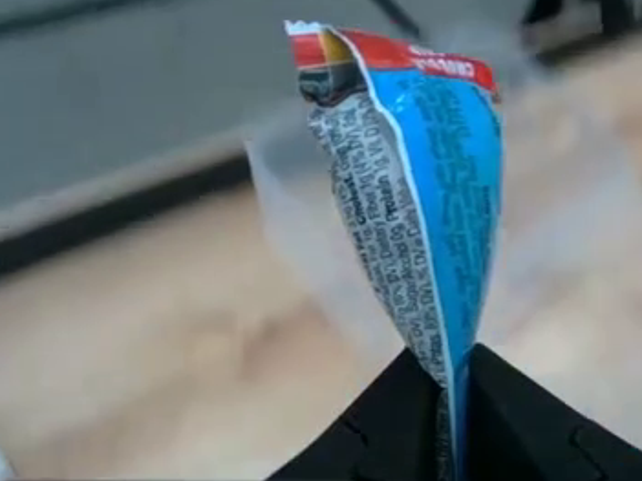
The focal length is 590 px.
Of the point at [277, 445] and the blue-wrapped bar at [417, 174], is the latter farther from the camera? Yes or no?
no
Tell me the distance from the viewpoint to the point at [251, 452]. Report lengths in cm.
31.3 centimeters
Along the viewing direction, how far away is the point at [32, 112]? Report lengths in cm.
155.1 centimeters
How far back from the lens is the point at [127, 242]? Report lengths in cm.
37.9 centimeters
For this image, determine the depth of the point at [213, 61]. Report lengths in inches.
67.0 inches
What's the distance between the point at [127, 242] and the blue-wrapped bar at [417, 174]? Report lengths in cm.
31.8 centimeters
